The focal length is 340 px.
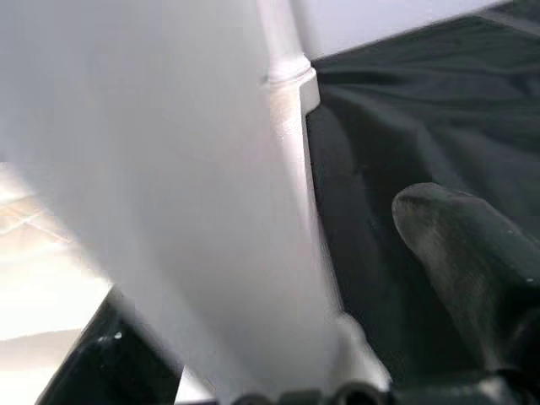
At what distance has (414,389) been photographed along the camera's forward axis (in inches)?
1.98

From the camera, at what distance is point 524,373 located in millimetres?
62

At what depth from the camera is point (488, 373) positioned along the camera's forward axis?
0.060 m

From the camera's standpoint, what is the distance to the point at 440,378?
5.8cm
